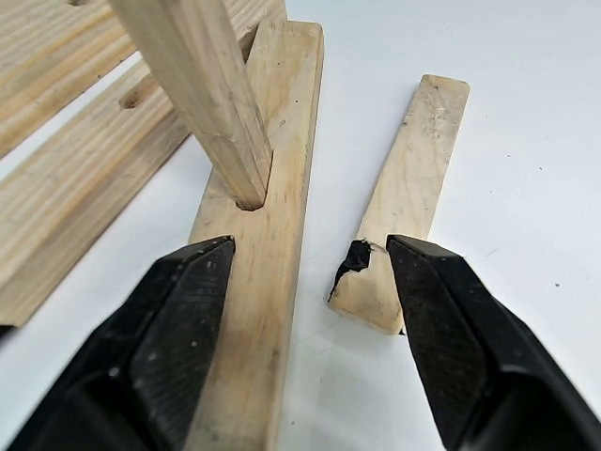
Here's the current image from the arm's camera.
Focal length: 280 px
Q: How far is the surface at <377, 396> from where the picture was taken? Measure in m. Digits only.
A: 0.091
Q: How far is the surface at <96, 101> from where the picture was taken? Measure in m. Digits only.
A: 0.138
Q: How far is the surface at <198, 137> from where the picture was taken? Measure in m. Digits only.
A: 0.081
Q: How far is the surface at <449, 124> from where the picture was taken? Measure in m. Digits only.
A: 0.137
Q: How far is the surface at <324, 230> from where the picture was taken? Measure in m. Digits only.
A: 0.121
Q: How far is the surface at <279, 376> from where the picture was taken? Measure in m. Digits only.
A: 0.084
